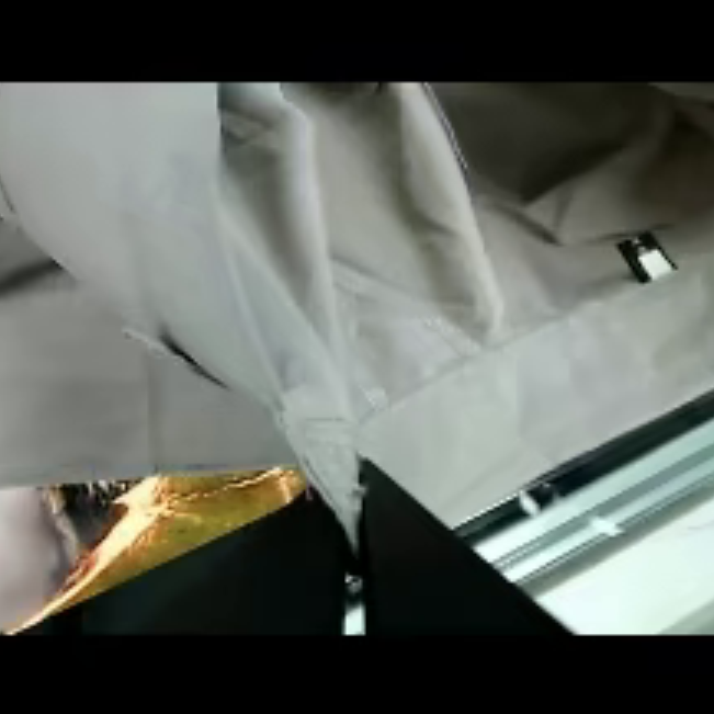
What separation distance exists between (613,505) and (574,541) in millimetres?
35

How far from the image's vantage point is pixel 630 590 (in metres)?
0.479

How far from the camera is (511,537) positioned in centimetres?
47.4

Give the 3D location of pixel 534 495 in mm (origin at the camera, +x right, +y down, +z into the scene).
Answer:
(107, 83, 477)

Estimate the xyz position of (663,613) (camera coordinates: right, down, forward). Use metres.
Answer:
(0.187, 0.157, 0.487)

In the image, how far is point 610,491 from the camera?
0.493 m

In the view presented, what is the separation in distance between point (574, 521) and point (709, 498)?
3.69 inches

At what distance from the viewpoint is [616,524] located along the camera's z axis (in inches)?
19.34

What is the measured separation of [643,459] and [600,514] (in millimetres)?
46

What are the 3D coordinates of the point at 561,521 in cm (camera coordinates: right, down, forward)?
(12.5, 10.1, 48.5)

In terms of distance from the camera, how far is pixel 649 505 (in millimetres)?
499

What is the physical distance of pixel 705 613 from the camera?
49.8 cm

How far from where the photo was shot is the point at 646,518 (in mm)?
496

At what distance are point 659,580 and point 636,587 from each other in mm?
17

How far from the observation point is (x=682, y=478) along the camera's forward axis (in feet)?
1.663

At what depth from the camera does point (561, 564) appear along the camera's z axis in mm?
475
